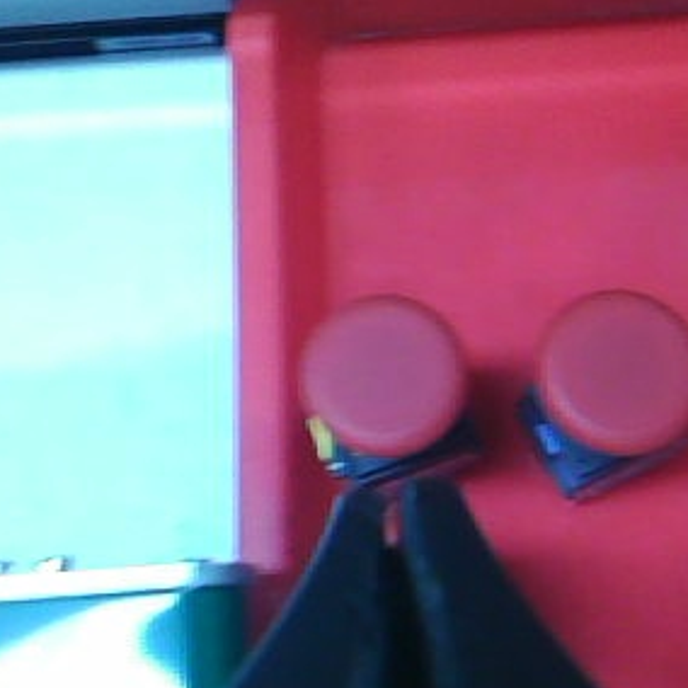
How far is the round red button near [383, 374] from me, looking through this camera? 26.8 cm.
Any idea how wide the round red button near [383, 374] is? 3.7 cm.
